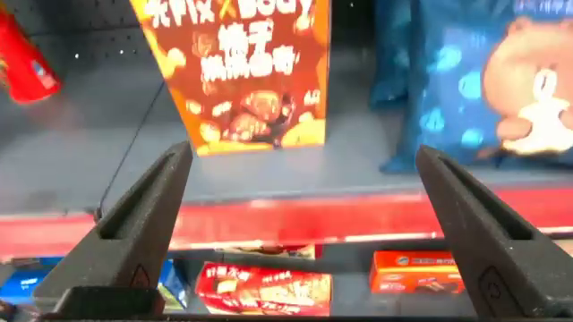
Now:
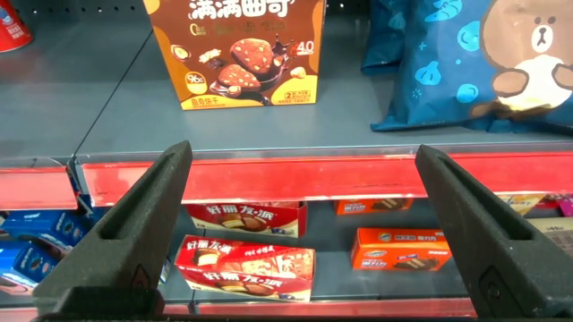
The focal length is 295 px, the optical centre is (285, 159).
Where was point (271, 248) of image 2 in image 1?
[288, 274]
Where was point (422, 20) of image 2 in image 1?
[423, 68]
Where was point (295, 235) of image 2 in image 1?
[312, 258]
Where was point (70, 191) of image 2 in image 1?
hidden
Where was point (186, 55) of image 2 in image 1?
[199, 107]
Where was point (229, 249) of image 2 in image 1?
[247, 275]
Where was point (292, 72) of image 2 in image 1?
[300, 118]
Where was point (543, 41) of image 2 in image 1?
[546, 86]
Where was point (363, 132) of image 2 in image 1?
[373, 174]
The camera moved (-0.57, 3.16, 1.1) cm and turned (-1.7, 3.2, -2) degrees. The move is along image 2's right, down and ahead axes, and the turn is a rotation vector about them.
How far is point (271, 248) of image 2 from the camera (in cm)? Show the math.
Match in image 1: (288, 274)
Lens distortion: small
Without the rotation = (288, 274) rotated by (1.7, -3.2, 2) degrees = (268, 264)
Disparity in y = 264 − 248 = 16 px
Pixels from centre = 264 − 159 = 105 px
Depth = (focal length × move down − pixels from centre × move ahead) / disparity = (295 × 3.16 − 105 × 1.1) / 16 = (932.2 − 115.5) / 16 = 816.7 / 16 = 51.0 cm
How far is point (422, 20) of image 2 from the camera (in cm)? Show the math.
Match in image 1: (423, 68)
Lens distortion: small
Without the rotation = (423, 68) rotated by (1.7, -3.2, 2) degrees = (408, 65)
Disparity in y = 65 − 20 = 45 px
Pixels from centre = 65 − 159 = -94 px
Depth = (focal length × move down − pixels from centre × move ahead) / disparity = (295 × 3.16 − (-94) × 1.1) / 45 = (932.2 − (-103.4)) / 45 = 1035.6 / 45 = 23.0 cm
